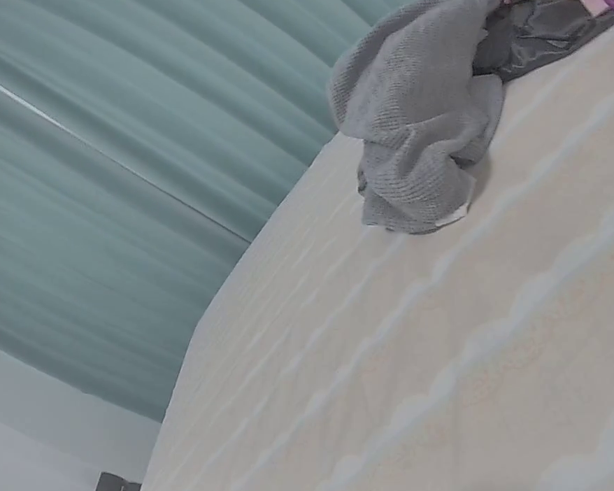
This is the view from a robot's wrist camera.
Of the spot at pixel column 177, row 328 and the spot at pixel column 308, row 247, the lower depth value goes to the spot at pixel column 308, row 247.
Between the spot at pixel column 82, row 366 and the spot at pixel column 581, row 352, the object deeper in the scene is the spot at pixel column 82, row 366.
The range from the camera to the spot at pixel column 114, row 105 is 4.8 feet.
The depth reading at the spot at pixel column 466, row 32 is 0.9 feet.
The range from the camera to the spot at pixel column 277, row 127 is 5.0 feet.
